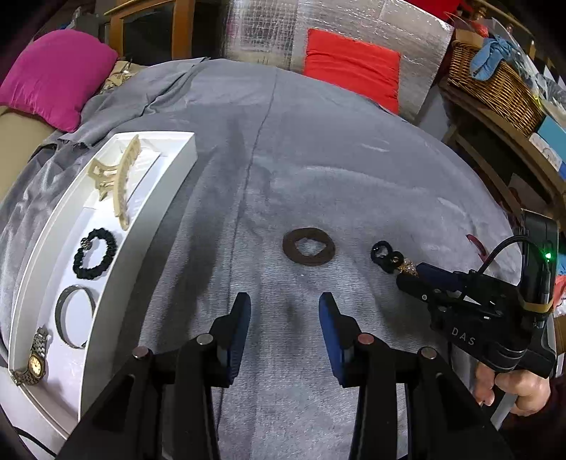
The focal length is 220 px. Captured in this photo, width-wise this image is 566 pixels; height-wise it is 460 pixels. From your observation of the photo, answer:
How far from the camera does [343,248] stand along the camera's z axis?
21.1 cm

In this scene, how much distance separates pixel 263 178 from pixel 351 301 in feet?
0.59

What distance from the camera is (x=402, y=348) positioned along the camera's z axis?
0.16 m

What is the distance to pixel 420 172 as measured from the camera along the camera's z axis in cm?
34.6

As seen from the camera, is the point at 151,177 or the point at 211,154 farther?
the point at 211,154

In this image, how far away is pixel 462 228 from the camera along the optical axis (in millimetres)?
273

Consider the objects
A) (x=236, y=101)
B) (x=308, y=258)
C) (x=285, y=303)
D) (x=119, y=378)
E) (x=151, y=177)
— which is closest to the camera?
(x=119, y=378)

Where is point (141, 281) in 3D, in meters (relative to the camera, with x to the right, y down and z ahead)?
(-0.122, 0.034, 0.158)

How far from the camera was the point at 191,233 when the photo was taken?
170 mm

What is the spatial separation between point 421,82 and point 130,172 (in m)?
1.15

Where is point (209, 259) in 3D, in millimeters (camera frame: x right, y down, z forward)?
(-61, 14, 175)

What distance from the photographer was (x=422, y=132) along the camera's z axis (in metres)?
0.57

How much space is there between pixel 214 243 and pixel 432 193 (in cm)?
35.1

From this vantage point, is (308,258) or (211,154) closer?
(308,258)

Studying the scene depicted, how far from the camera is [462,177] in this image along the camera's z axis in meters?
0.39

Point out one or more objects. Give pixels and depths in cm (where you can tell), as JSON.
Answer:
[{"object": "wristwatch", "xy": [34, 361]}, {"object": "silver bangle", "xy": [76, 317]}, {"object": "brown hair tie", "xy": [309, 247]}, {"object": "grey blanket", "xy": [318, 177], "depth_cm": 27.9}, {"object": "long white tray", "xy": [156, 198], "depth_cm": 17.2}, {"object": "black scrunchie", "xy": [94, 254]}]

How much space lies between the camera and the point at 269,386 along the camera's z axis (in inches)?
5.17

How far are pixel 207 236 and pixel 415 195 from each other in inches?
11.82
